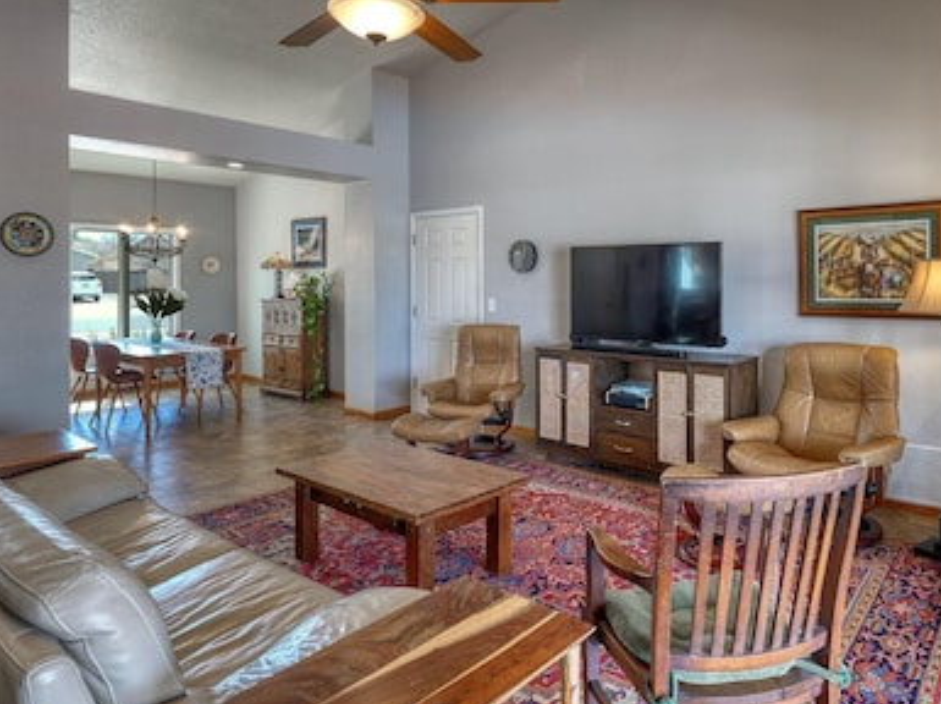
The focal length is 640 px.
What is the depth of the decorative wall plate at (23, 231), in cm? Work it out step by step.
Endpoints: (0, 234), (55, 234)
True size: about 35.5 cm
Size in pixels = 55 - 0 = 55 px
Depth = focal length * true size / size in pixels = 640 * 35.5 / 55 = 413.1 cm
